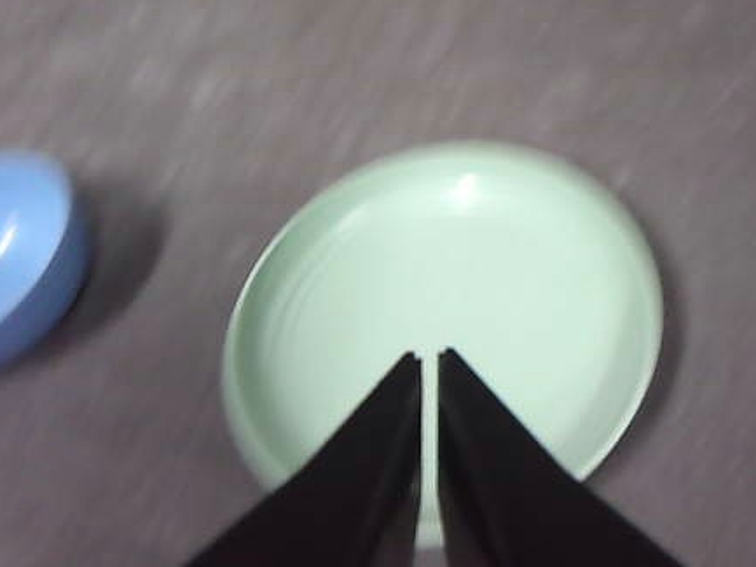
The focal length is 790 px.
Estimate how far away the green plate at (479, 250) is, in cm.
37.1
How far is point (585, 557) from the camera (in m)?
0.070
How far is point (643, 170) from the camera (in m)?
0.413
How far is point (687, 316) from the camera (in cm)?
35.6
